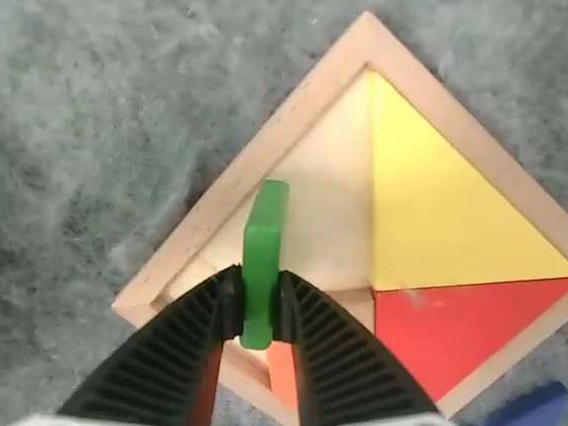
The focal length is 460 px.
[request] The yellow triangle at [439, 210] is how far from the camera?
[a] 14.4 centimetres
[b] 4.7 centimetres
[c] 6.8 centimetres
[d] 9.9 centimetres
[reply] [a]
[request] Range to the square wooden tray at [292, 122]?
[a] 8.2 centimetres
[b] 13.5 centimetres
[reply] [b]
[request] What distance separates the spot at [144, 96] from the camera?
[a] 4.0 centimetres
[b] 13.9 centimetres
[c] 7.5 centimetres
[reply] [b]
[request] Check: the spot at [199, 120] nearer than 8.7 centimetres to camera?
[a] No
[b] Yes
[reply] [a]
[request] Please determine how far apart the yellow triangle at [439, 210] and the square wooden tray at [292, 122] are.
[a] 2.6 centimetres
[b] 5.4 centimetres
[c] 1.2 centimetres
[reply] [b]
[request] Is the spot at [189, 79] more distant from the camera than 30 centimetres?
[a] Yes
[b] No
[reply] [b]
